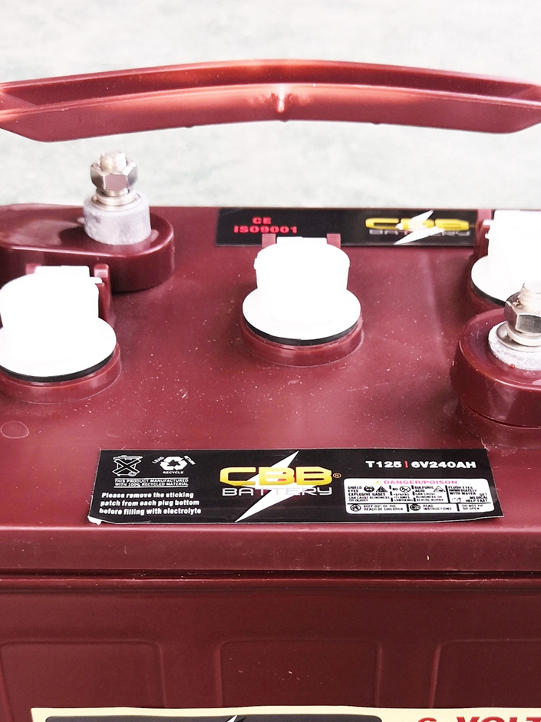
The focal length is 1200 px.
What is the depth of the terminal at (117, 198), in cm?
37.8
